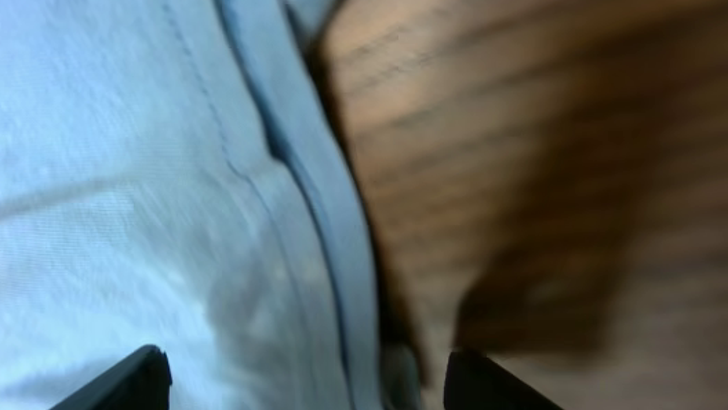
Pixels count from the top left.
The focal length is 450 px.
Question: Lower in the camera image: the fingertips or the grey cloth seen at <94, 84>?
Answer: the fingertips

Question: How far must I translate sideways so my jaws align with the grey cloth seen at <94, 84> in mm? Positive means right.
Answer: -51

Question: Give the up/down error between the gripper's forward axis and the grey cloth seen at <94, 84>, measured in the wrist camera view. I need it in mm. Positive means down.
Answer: -53

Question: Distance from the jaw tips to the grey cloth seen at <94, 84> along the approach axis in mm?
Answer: 37

